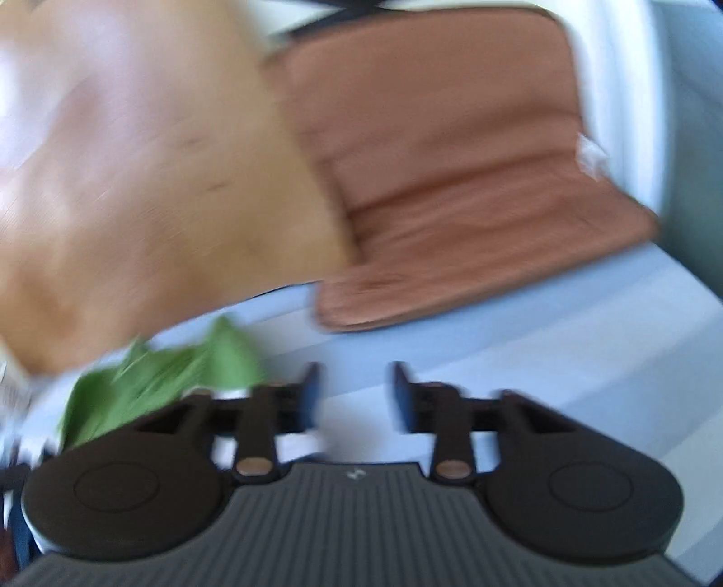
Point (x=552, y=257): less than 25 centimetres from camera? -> Yes
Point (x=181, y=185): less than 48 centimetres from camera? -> Yes
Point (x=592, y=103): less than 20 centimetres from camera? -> No
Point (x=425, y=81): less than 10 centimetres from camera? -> No
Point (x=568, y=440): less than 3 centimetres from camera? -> No
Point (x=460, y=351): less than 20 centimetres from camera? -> Yes
